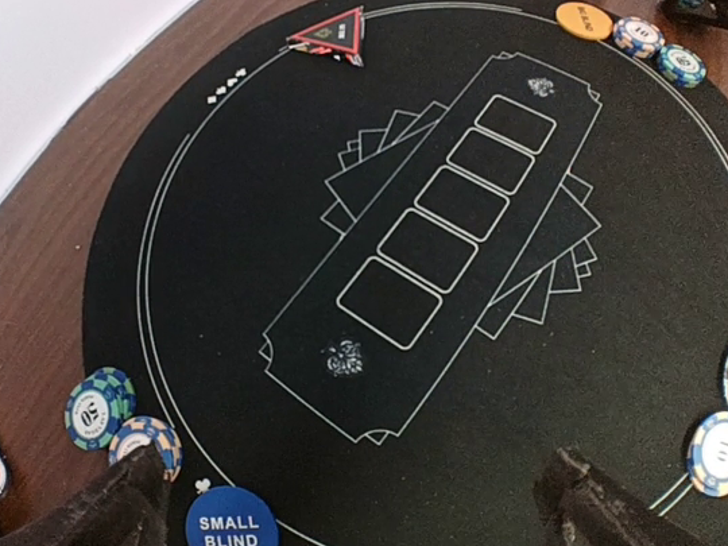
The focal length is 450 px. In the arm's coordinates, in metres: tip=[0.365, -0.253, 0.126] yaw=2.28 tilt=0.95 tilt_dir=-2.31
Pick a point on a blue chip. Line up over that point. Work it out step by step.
Blue chip: pixel (229, 521)
Spot straight below the gripper: (393, 480)
Gap right in the picture ~ -0.078 m
Gap up in the picture ~ -0.023 m
Picture right, in the arm's axes = (cos(yaw), sin(yaw)) = (cos(2.28), sin(2.28)) = (-0.651, 0.759)
Picture up, in the arm's axes = (-sin(yaw), cos(yaw)) = (-0.759, -0.651)
Move = gap right * picture right + gap up * picture up = -0.078 * (-0.651, 0.759) + (-0.023) * (-0.759, -0.651) = (0.068, -0.044) m
New position = tip + move = (0.365, -0.253) + (0.068, -0.044) = (0.433, -0.297) m
Distance to move = sqrt(0.068**2 + (-0.044)**2) = 0.081 m
Lined up to begin with (within 0.02 m)? 0.081 >= 0.02, so no
